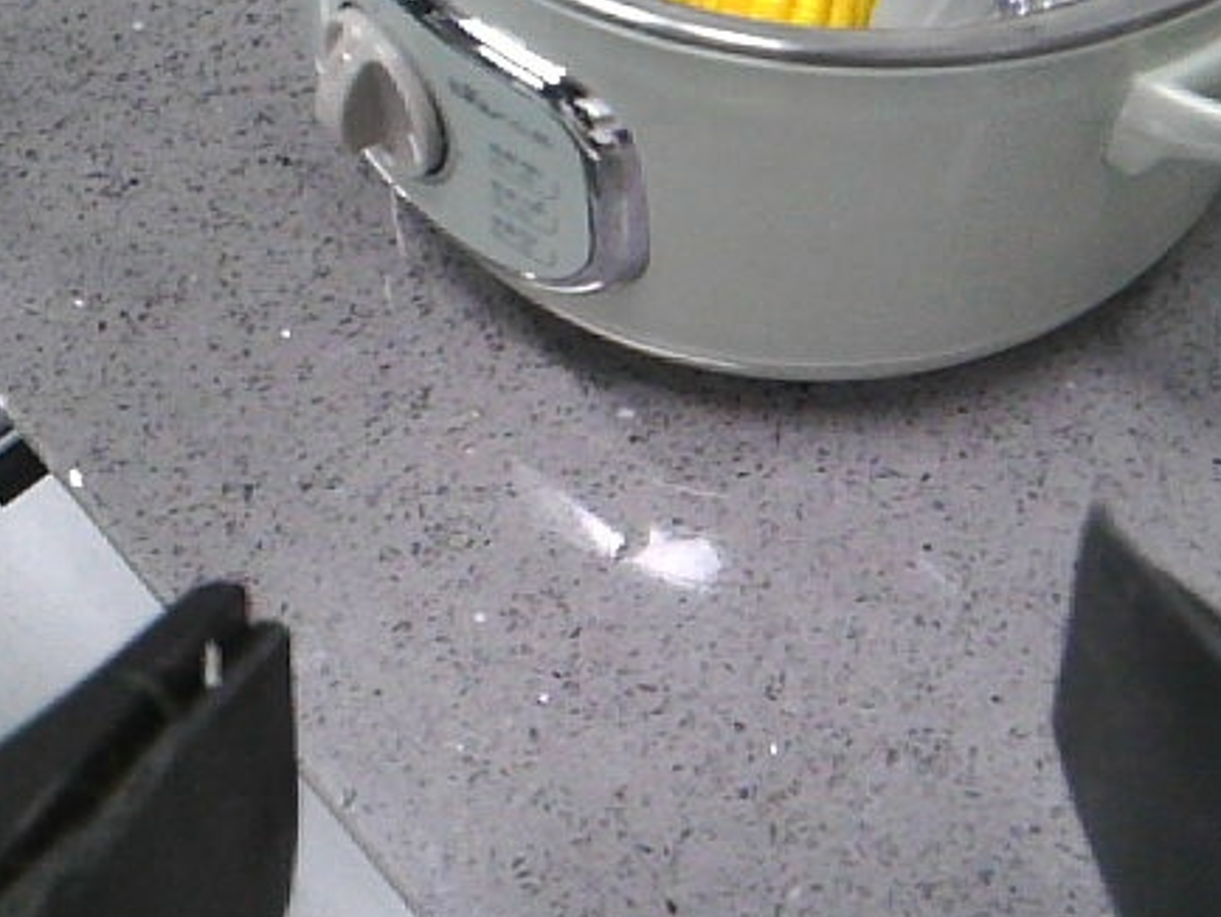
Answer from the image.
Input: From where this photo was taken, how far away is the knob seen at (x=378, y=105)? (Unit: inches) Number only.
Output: 11.7
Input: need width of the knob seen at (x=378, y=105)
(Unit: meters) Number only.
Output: 0.037
